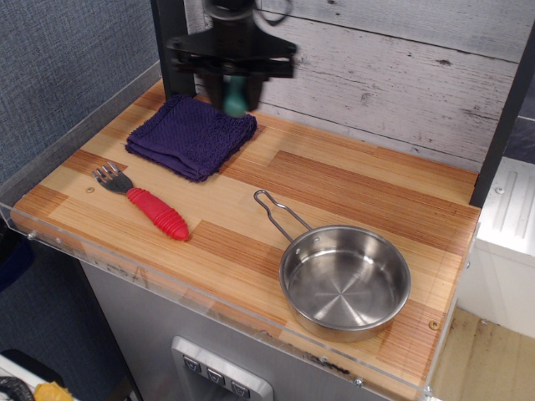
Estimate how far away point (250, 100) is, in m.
0.45
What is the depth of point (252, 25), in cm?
42.0
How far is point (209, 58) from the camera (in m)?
0.42
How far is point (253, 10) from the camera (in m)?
0.37
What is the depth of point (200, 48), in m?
0.41
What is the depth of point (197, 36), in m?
0.41
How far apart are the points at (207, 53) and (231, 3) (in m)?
0.06
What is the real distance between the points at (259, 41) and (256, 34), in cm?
0.8
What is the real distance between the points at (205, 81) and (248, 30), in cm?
6.4
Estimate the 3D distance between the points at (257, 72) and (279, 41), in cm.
3.0
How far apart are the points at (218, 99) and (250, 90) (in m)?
0.03
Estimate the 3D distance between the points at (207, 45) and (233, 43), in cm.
2.8
